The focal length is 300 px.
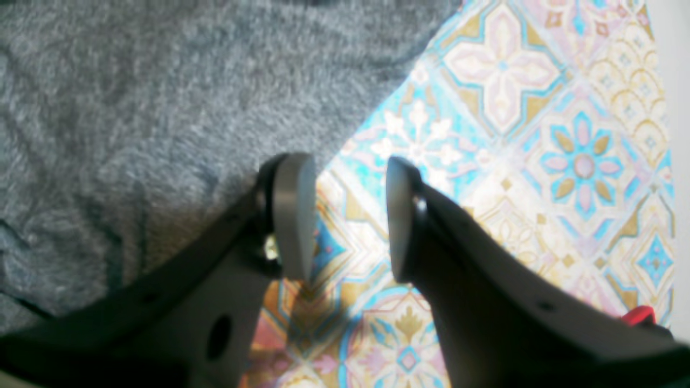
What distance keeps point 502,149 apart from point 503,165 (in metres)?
0.01

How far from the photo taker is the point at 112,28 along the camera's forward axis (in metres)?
0.16

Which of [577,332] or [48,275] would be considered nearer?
[577,332]

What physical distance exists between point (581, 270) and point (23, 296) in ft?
1.07

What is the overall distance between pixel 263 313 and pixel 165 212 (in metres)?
0.08

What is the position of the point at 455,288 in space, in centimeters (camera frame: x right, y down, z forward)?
(2.7, 2.3, 7.2)

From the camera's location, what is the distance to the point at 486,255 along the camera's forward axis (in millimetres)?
66

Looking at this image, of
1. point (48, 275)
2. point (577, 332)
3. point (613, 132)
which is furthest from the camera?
point (613, 132)

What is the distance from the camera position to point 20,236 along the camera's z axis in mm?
145

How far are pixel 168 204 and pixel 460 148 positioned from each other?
0.577 feet

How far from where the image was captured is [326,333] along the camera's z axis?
0.17 meters

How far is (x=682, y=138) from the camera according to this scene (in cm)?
22.4

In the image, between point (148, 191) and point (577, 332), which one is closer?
point (577, 332)

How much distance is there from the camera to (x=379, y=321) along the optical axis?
0.17m

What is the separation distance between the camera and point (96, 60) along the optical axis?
15.7cm

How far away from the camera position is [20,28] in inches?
5.87

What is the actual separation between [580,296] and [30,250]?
320mm

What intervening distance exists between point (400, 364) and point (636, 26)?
0.31 meters

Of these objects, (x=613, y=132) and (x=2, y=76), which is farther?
(x=613, y=132)

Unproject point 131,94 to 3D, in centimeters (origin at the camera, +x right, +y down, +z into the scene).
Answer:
(-11.4, -5.3, 15.7)

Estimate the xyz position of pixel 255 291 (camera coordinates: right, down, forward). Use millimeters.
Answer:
(-28, 30, 92)

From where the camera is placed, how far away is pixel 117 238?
0.15m

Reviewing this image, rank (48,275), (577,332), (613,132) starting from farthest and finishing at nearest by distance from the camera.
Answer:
(613,132)
(48,275)
(577,332)
